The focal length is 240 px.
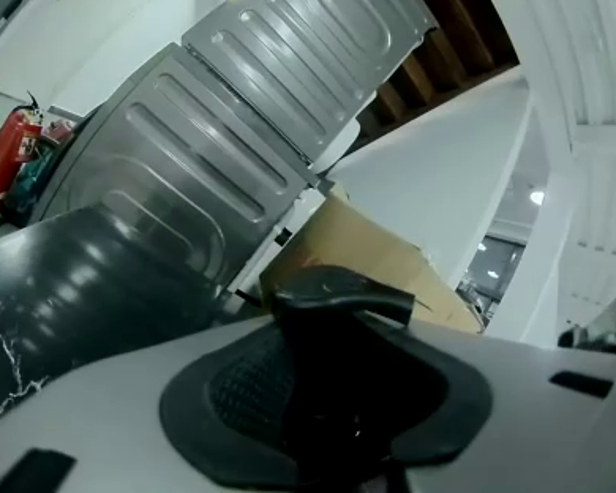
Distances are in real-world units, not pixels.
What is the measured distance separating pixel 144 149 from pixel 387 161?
179.5 cm

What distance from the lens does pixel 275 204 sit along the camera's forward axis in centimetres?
61.3

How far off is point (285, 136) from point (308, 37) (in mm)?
294

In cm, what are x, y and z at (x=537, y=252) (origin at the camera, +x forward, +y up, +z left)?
(132.7, -11.9, -165.4)

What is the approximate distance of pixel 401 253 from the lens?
54.5 cm

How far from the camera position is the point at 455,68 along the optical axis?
1.219m

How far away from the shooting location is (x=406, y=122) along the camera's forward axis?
65.90 inches

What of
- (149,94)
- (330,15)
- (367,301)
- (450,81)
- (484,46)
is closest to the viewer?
(367,301)

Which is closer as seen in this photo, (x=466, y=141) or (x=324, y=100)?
(x=324, y=100)

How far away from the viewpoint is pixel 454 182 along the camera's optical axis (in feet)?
3.984

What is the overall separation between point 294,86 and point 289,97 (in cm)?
3.4

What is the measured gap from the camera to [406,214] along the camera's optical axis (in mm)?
1390

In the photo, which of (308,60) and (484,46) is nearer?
(308,60)

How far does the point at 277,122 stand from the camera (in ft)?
1.774

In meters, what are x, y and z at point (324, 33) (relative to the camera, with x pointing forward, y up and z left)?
(0.498, 0.586, -0.041)

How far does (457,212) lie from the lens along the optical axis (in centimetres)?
111.5

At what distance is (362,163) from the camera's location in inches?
83.60

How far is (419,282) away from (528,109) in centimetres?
153.0

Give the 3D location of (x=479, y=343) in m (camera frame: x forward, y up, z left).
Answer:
(0.066, -0.033, -0.054)

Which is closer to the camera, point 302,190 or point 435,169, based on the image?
point 302,190

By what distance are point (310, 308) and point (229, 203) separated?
526mm

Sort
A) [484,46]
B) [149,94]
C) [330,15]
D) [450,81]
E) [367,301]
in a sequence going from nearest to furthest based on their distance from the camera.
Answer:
[367,301] → [149,94] → [330,15] → [484,46] → [450,81]

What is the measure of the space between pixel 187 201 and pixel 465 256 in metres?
1.139
